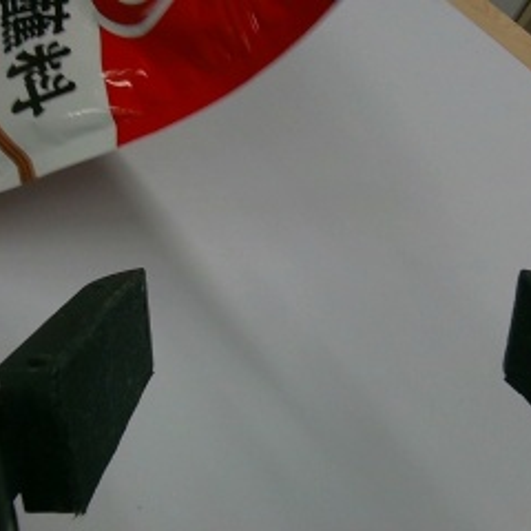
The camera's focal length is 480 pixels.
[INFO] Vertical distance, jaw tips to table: 0.106 meters
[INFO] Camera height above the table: 0.202 meters
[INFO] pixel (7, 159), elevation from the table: 0.056 meters
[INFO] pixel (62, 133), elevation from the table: 0.071 meters
